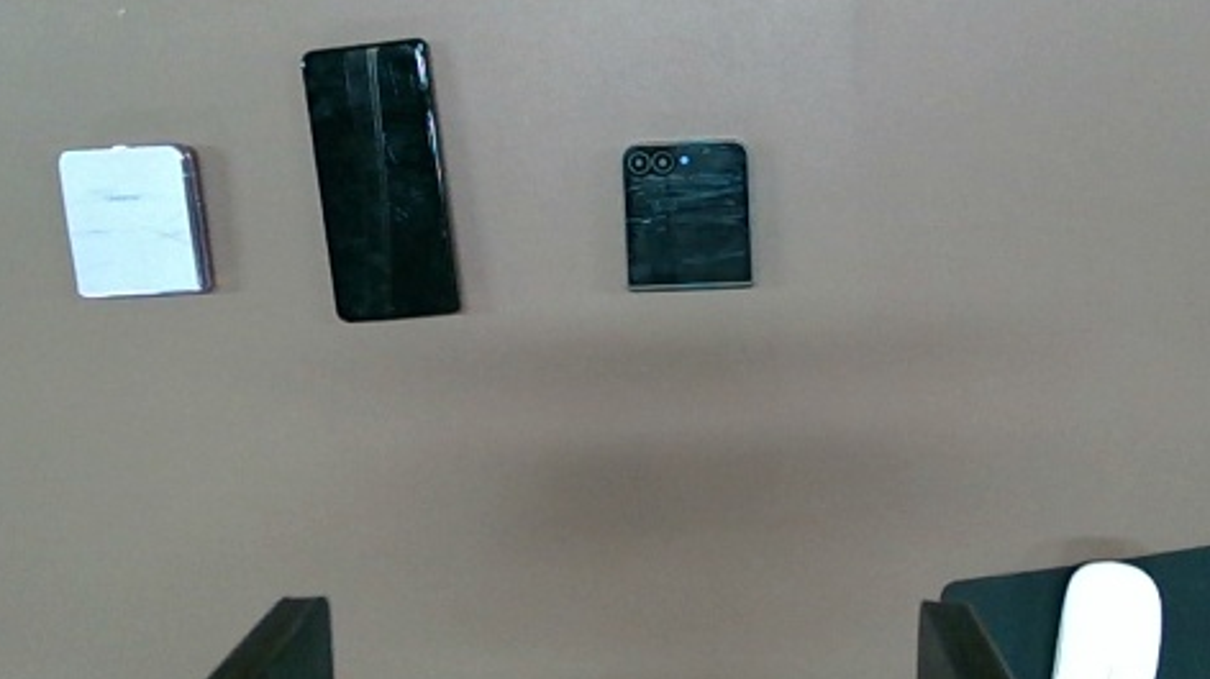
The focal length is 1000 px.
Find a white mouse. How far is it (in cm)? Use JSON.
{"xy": [1111, 646], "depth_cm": 57.9}
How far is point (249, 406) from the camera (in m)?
0.593
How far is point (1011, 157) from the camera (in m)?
0.561
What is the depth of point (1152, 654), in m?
0.579
